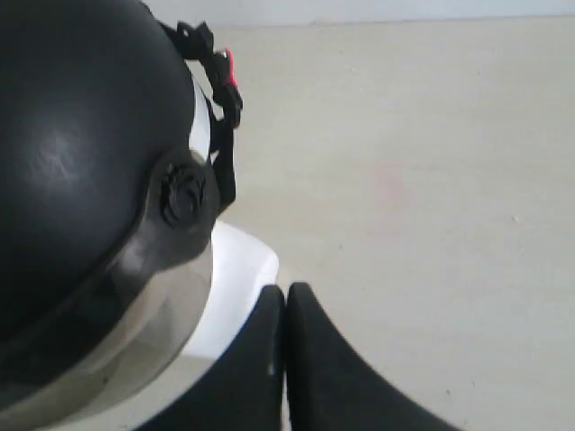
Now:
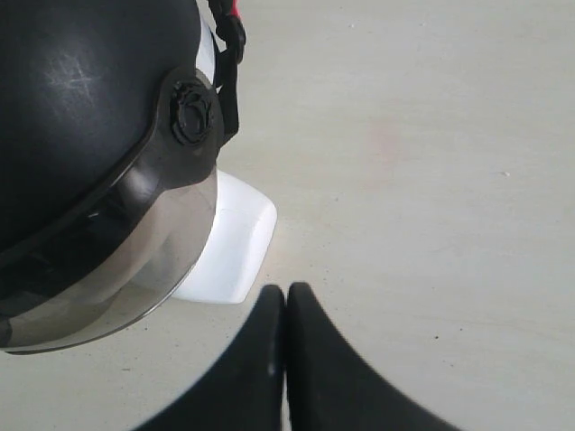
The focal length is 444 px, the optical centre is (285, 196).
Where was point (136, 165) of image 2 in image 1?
[125, 255]
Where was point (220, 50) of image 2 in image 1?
[217, 117]
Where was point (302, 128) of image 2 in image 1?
[305, 173]
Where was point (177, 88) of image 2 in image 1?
[169, 171]
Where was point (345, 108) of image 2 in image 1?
[347, 153]
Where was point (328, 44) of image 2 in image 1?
[329, 88]
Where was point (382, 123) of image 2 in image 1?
[385, 167]
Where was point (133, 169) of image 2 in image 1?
[121, 259]
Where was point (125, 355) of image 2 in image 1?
[124, 415]
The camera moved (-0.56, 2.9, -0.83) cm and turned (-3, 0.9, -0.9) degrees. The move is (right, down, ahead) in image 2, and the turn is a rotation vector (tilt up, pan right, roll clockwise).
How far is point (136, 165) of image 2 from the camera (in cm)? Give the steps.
Same point in image 1: (125, 255)
Lens distortion: small
With the camera's turn undone = (125, 255) rotated by (3, -0.9, 0.9) degrees = (117, 229)
Parallax in y = 229 - 165 = 64 px
Pixels from centre = 229 - 196 = 33 px
Depth = (focal length × move down - pixels from centre × move ahead) / parallax = (444 × 2.9 - 33 × (-0.83)) / 64 = (1287.6 - (-27.39)) / 64 = 1314.99 / 64 = 20.5 cm
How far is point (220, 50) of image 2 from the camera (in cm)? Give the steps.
Same point in image 1: (217, 117)
Lens distortion: small
With the camera's turn undone = (217, 117) rotated by (3, -0.9, 0.9) degrees = (211, 91)
Parallax in y = 91 - 50 = 41 px
Pixels from centre = 91 - 196 = -105 px
Depth = (focal length × move down - pixels from centre × move ahead) / parallax = (444 × 2.9 - (-105) × (-0.83)) / 41 = (1287.6 - 87.15) / 41 = 1200.45 / 41 = 29.3 cm
